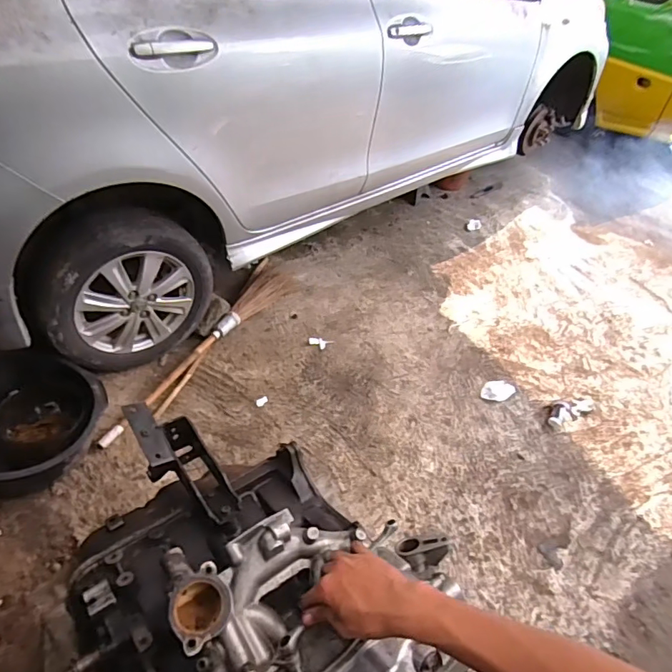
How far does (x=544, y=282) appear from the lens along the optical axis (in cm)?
235.9

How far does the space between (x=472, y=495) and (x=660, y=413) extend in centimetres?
89.3

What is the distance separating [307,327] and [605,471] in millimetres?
1201

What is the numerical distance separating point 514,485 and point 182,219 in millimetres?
1445

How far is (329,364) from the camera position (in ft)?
6.14

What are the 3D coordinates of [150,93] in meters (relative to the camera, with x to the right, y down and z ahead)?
(-0.486, -0.636, 1.270)

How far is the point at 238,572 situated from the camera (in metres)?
0.55

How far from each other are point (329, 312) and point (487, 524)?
1018 mm

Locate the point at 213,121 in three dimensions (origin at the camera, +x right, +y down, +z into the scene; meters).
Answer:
(-0.372, -0.650, 1.469)

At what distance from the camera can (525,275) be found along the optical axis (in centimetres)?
237.4

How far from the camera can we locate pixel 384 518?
148.4 cm

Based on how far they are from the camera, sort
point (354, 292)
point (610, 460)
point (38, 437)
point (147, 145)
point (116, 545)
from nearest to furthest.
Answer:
point (116, 545)
point (147, 145)
point (38, 437)
point (610, 460)
point (354, 292)

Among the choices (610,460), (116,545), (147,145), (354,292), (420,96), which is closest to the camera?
(116,545)

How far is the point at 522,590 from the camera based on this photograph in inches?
54.90

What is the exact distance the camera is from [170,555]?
627 millimetres

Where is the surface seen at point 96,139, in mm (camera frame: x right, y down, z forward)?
(-616, -506, 1244)

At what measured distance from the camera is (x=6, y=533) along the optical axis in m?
1.30

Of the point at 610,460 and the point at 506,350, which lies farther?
the point at 506,350

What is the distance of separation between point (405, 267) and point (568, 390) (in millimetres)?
893

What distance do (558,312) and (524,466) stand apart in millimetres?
876

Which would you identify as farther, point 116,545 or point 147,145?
point 147,145

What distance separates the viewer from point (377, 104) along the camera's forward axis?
174.0cm

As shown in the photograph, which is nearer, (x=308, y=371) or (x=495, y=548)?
(x=495, y=548)
